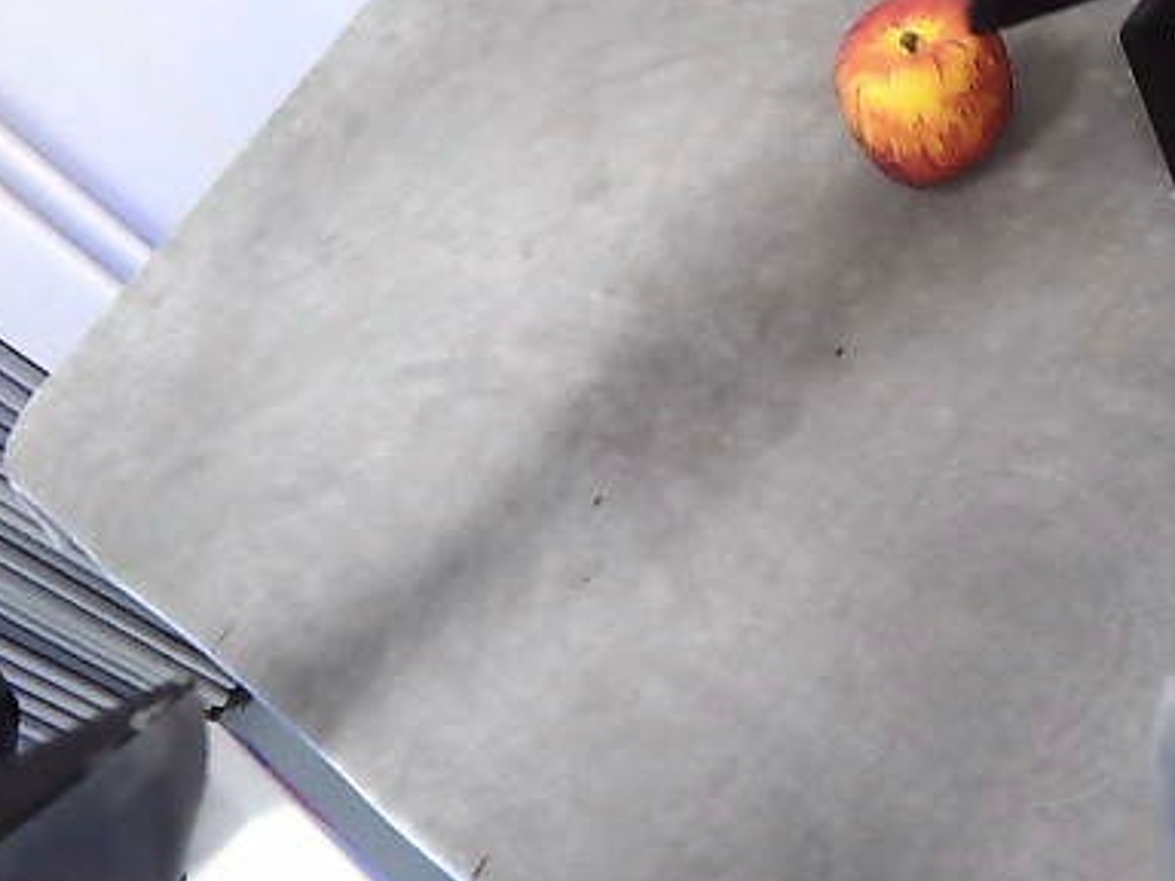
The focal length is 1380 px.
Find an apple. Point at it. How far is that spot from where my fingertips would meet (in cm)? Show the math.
Where the fingertips would meet: pixel (711, 717), depth ≈ 13.4 cm
Apple: pixel (925, 90), depth ≈ 53.8 cm
Forward = object depth − fingertip depth = 53.8 − 13.4 = 40.4 cm
Right of the fingertips ≈ 8.3 cm
Down from the fingertips ≈ -16.7 cm
Straight-line distance = √(forward² + right² + down²) = √(40.4² + 8.3² + (-16.7)²) = 44.5 cm
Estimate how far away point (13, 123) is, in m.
1.384
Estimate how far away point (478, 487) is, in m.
0.629
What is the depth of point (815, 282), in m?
0.590
